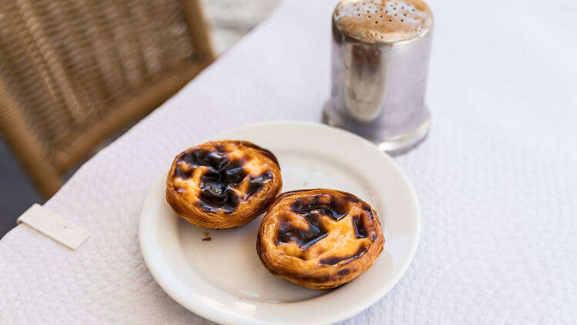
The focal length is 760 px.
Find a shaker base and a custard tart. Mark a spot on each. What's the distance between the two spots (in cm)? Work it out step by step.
Shaker base: at (392, 141), depth ≈ 52.8 cm
Custard tart: at (319, 238), depth ≈ 42.8 cm
Difference across the image ≈ 8.0 cm
Depth difference = 52.8 - 42.8 = 10.0 cm
Distance = √(difference across the image² + depth difference²) = √(8.0² + 10.0²) = 12.8 cm
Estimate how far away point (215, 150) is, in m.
0.479
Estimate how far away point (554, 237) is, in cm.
46.9
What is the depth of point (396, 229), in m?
0.455
